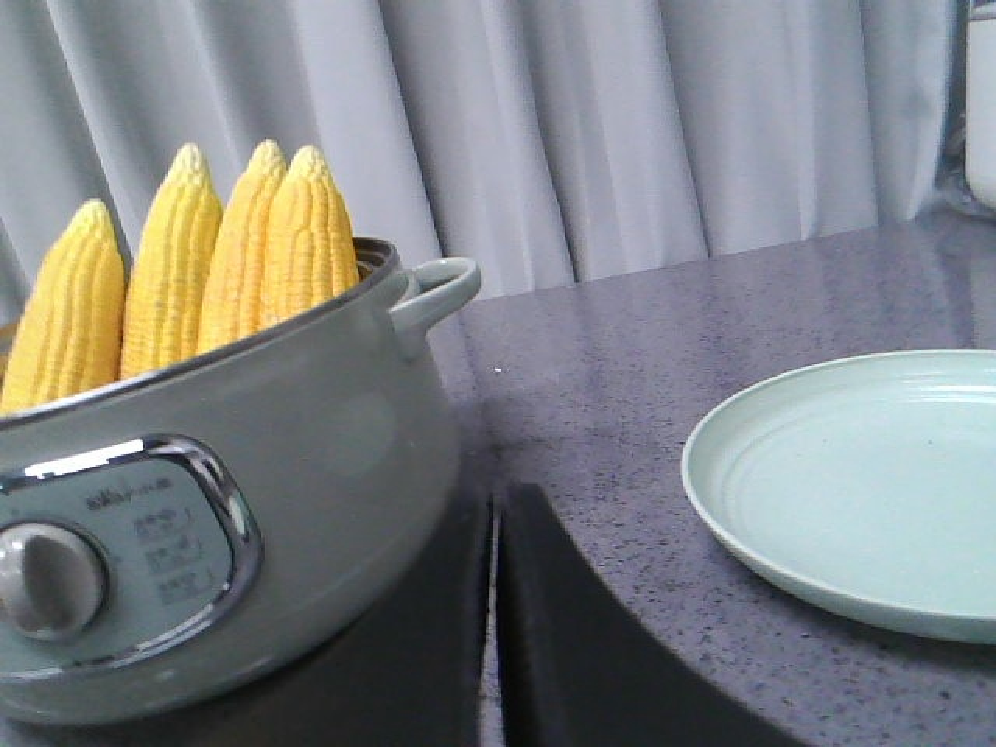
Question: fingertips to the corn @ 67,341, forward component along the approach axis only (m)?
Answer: 0.258

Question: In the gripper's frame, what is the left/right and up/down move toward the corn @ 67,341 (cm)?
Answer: left 20.6, down 6.1

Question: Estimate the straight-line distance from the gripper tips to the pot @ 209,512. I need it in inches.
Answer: 6.6

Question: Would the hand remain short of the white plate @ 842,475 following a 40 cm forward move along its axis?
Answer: no

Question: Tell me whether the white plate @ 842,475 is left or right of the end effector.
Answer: right

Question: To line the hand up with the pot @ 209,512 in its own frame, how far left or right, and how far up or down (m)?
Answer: left 0.093, down 0.070

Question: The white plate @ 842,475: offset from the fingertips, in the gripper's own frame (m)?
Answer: right 0.153, down 0.101, forward 0.193

